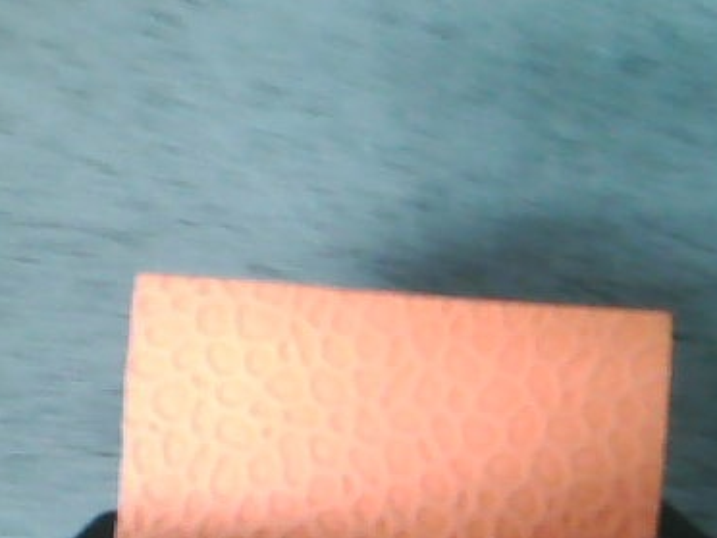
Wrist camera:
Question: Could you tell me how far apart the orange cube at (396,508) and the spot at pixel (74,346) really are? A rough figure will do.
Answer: 14 centimetres

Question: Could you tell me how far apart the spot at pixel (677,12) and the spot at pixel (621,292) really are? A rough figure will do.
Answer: 7 centimetres

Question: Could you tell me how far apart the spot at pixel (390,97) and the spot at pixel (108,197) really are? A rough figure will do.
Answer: 7 centimetres

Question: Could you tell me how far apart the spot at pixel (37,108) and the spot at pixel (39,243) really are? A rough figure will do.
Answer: 3 centimetres

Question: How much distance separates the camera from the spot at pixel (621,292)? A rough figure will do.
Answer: 21 centimetres

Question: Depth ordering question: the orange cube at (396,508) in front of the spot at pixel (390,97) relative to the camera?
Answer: Yep

